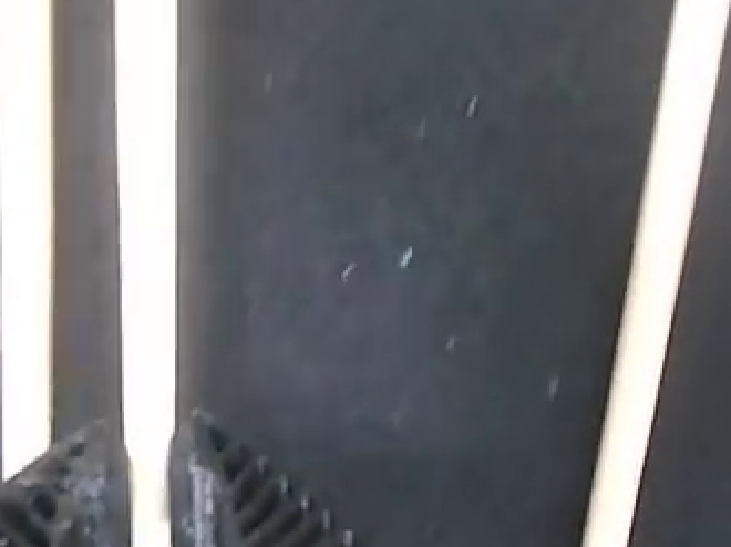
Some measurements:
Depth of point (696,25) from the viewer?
13.0 cm.

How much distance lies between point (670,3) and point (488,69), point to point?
2.3 cm.

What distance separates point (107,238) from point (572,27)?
6.1 cm.

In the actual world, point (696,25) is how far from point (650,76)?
0.8 cm.

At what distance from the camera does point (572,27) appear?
12.6 cm.

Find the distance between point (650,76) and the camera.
13.1 cm.

